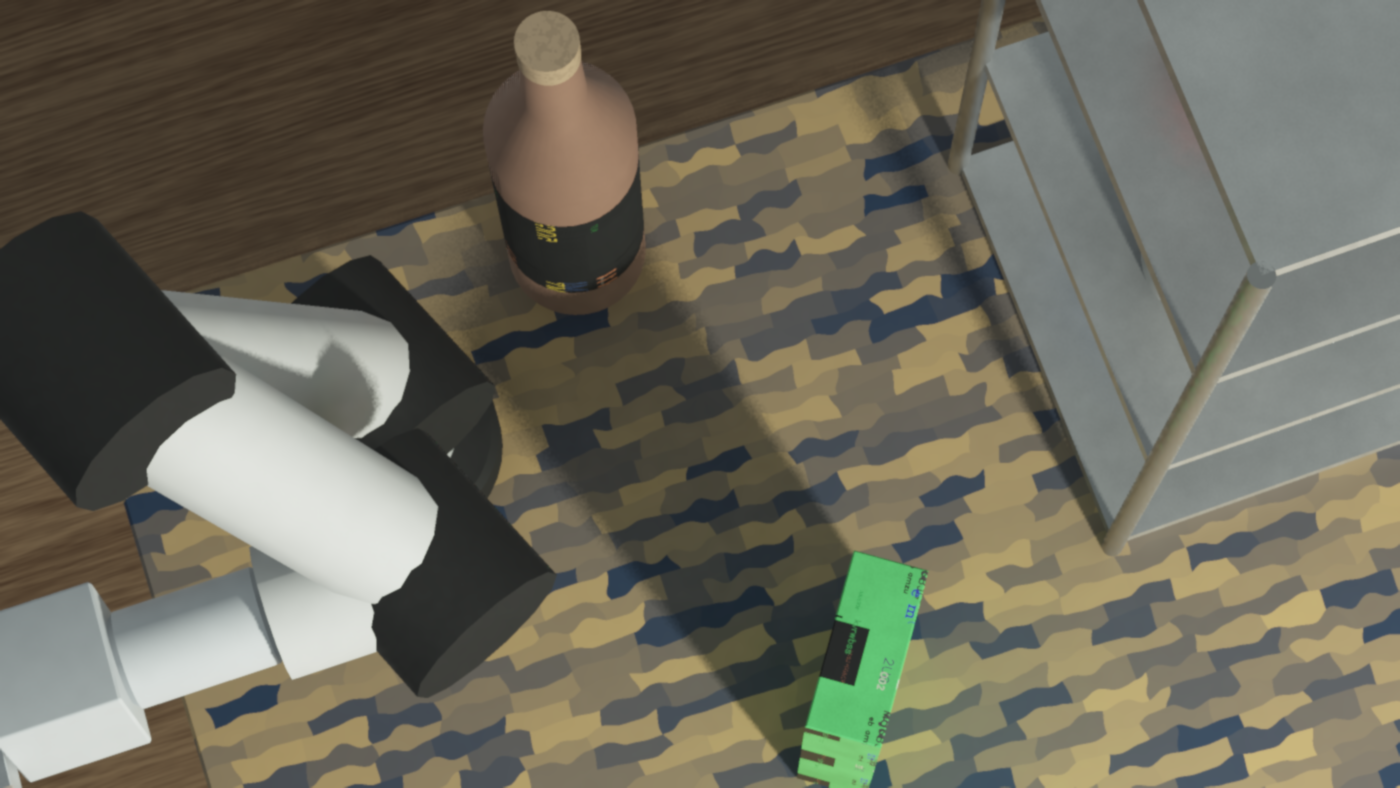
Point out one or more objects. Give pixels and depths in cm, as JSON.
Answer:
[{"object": "bottle", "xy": [565, 172], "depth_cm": 148.1}]

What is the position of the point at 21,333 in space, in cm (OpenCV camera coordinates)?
(-26.4, -2.4, 118.8)

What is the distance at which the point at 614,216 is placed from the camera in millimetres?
1547

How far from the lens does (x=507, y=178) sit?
149.7 cm

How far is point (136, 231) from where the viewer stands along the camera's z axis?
2443 millimetres

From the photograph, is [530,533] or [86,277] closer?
[86,277]

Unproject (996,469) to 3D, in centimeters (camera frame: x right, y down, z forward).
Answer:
(16.0, 4.1, 165.1)

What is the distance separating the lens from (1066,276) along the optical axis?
5.481 ft

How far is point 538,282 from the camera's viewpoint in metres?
1.64

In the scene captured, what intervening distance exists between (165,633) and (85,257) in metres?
0.20

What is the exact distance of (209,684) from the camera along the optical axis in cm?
134.4

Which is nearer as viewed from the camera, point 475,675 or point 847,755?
point 847,755

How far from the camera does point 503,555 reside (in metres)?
1.33

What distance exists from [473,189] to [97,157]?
1.001 ft

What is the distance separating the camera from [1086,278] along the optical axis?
4.948 ft

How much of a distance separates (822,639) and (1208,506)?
0.718 feet

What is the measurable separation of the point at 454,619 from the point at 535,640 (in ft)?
1.04

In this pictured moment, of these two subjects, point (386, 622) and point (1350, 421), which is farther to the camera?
point (1350, 421)
